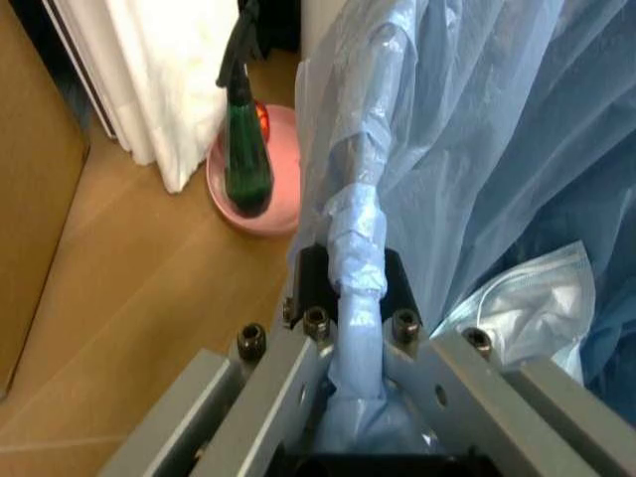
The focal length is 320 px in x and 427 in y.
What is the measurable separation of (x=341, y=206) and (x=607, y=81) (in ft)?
0.526

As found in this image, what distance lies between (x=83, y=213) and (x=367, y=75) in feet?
1.893

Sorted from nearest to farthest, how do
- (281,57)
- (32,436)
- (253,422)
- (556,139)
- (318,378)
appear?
1. (253,422)
2. (318,378)
3. (556,139)
4. (32,436)
5. (281,57)

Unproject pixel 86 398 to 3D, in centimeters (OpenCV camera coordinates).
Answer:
(-29.8, 15.5, 41.9)

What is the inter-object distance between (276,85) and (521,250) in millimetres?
556

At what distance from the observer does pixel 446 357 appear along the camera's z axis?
0.076m

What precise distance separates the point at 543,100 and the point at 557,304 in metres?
0.106

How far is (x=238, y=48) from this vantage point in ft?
1.273

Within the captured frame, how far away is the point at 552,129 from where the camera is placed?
7.07 inches

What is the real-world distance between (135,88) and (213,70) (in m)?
0.124

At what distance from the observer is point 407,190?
17.6 centimetres

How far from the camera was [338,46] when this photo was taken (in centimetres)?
13.3

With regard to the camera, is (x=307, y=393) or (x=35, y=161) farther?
(x=35, y=161)

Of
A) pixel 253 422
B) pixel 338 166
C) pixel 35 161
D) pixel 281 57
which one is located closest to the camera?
pixel 253 422

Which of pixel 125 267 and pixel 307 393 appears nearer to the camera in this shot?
pixel 307 393

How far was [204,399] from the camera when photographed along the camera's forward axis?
0.075 meters

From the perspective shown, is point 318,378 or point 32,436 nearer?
point 318,378

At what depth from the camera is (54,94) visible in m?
0.481

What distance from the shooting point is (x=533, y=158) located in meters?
0.190

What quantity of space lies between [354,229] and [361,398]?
0.035 meters

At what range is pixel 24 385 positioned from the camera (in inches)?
16.50

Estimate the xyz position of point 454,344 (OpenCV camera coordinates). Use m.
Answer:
(0.034, 0.019, 0.079)

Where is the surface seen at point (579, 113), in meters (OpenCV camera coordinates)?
(0.142, -0.051, 0.172)
